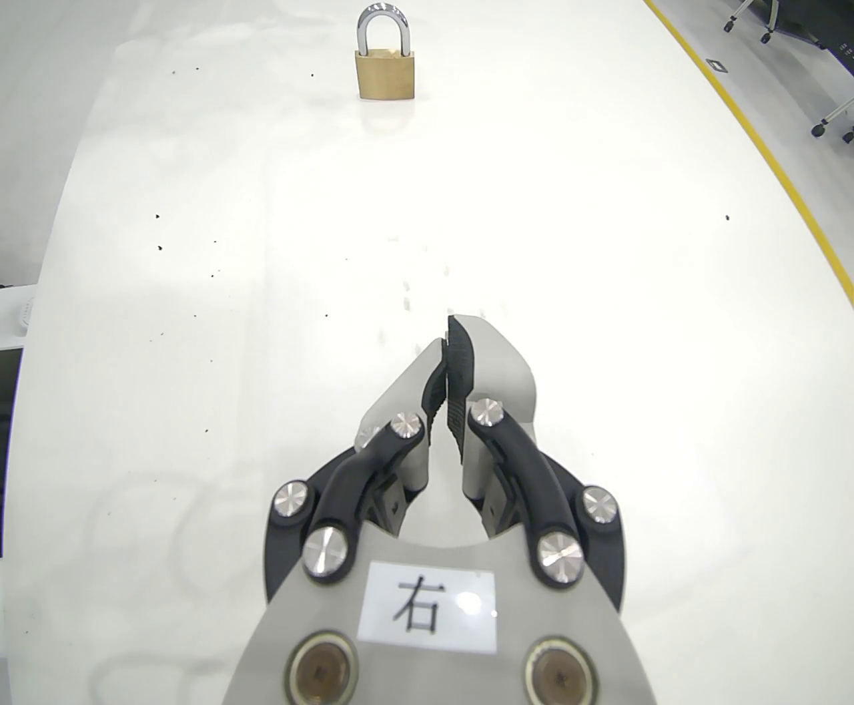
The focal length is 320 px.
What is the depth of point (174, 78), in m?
0.27
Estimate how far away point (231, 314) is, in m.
0.19
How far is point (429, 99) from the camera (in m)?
0.27
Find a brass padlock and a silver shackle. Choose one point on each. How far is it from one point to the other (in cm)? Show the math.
Brass padlock: pixel (383, 72), depth ≈ 23.7 cm
Silver shackle: pixel (363, 43), depth ≈ 22.1 cm
Difference across the image ≈ 1.7 cm
Depth difference = 23.7 - 22.1 = 1.6 cm
Straight-line distance = sqrt(difference across the image^2 + depth difference^2) = sqrt(1.7^2 + 1.6^2) = 2.3 cm
